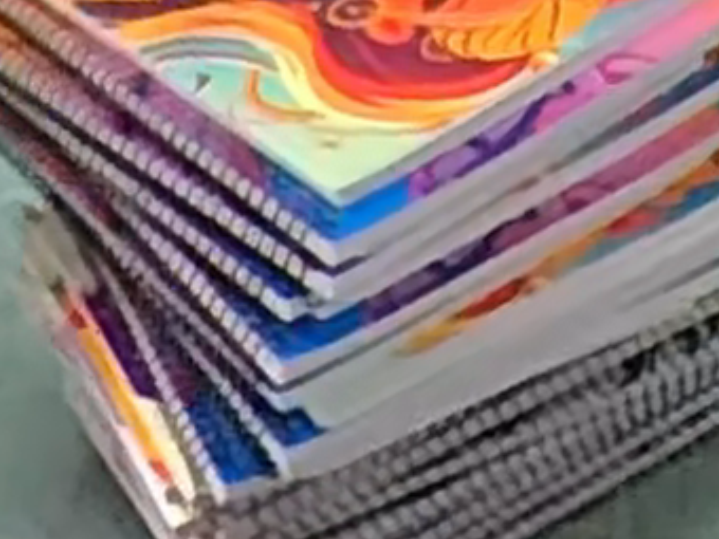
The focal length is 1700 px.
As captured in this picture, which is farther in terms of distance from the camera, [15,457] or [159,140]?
[15,457]

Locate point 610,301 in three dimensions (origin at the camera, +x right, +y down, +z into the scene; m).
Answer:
(0.070, 0.009, 0.470)

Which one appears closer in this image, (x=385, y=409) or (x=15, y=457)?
(x=385, y=409)

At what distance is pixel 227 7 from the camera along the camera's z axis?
479mm

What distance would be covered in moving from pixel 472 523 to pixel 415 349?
12.4 centimetres

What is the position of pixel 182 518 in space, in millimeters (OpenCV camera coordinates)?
(-48, 69, 478)

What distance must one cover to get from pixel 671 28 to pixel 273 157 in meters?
0.113

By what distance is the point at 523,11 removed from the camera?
45.3 centimetres

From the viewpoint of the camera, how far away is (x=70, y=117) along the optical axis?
49.2 cm

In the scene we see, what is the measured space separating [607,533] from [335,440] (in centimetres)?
17.1

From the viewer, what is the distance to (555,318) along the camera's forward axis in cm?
46.2

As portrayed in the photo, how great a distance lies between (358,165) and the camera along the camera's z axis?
41.3cm

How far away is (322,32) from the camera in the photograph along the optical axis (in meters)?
0.463

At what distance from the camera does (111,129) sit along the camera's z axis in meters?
0.475

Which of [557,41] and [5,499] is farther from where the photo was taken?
[5,499]

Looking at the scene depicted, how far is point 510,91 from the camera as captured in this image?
16.96 inches

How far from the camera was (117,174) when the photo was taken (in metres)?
0.480

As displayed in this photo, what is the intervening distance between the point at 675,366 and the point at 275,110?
0.178 metres

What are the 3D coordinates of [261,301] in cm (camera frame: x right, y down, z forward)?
(-2.4, 0.8, 42.9)

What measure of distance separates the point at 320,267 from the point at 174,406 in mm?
99

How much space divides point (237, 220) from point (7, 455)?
0.862 feet
